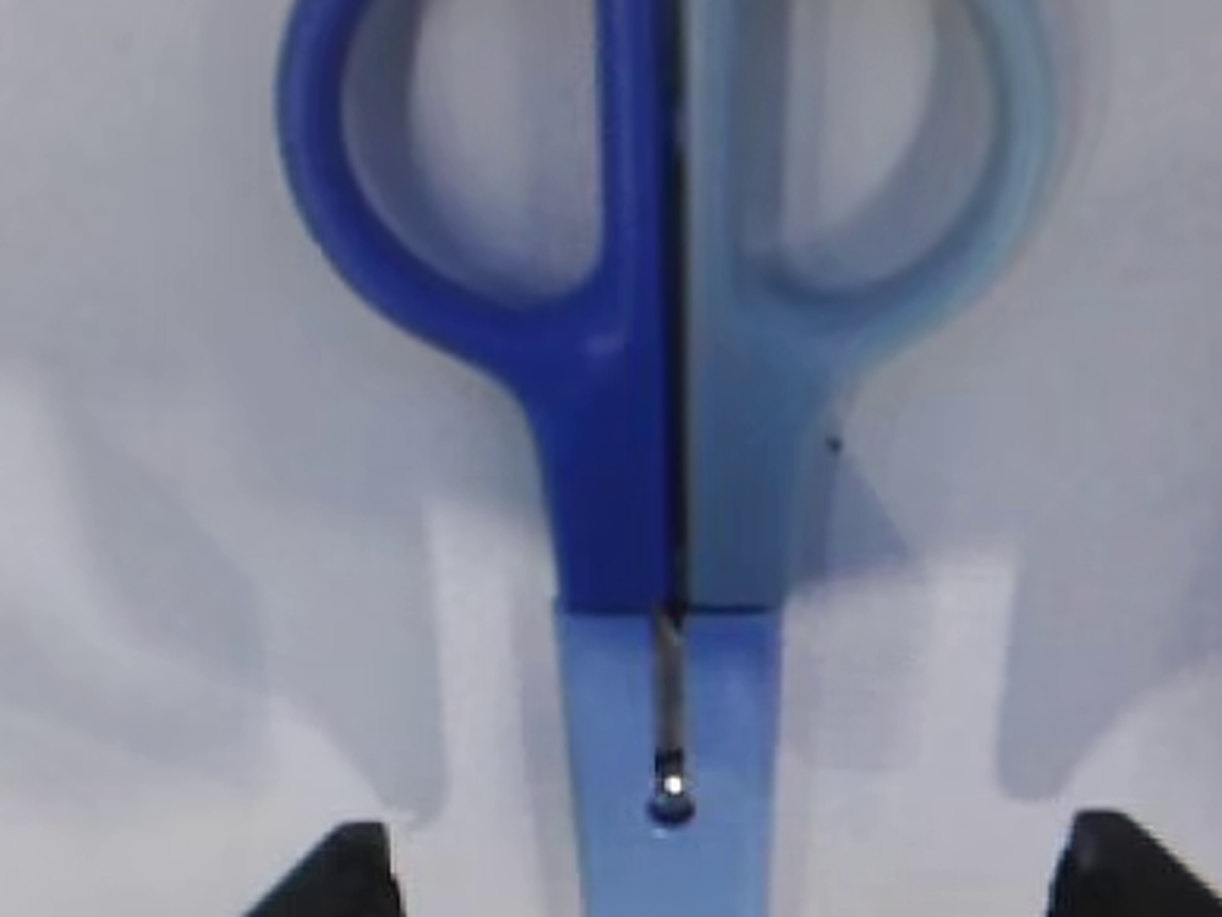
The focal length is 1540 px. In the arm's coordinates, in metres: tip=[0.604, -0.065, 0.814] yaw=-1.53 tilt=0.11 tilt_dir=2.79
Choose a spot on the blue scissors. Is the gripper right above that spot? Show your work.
Blue scissors: pixel (678, 628)
Spot straight below the gripper: (718, 786)
Offset right in the image ≈ -0.003 m
Offset up in the image ≈ 0.015 m
Image right, in the arm's axes = (cos(yaw), sin(yaw)) = (cos(-1.53), sin(-1.53)) = (0.041, -0.999)
Image up, in the arm's axes = (-sin(yaw), cos(yaw)) = (0.999, 0.041)
Move = offset right * image right + offset up * image up = -0.003 * (0.041, -0.999) + 0.015 * (0.999, 0.041) = (0.015, 0.004) m
Target = tip + move = (0.604, -0.065) + (0.015, 0.004) = (0.619, -0.061) m
Length of the move = sqrt(0.015^2 + 0.004^2) = 0.016 m
Lined up (within 0.02 m)? 0.016 < 0.02, so yes
